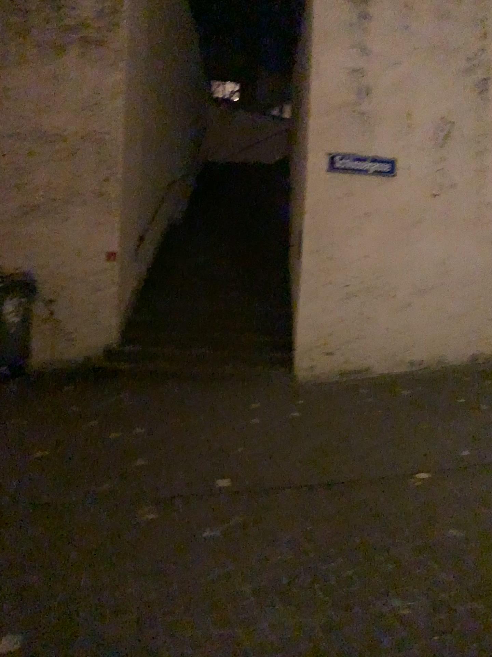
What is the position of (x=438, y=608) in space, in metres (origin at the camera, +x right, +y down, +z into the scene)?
(0.84, 1.25, 2.38)

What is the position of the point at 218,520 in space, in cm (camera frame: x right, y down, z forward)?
(-16, 117, 320)

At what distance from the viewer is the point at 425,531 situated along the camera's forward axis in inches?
121

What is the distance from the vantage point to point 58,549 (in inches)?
112

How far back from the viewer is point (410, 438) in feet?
15.4

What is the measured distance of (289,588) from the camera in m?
2.51

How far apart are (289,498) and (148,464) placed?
116cm

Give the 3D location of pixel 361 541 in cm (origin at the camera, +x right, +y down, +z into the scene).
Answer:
(63, 119, 295)

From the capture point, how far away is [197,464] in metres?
4.12

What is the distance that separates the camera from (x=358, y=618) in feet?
7.50

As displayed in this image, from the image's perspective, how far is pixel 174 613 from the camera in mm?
2318

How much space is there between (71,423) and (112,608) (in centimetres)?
284

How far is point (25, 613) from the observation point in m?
2.30

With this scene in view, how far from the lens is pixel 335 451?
4418mm

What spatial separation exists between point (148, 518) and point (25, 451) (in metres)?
1.62
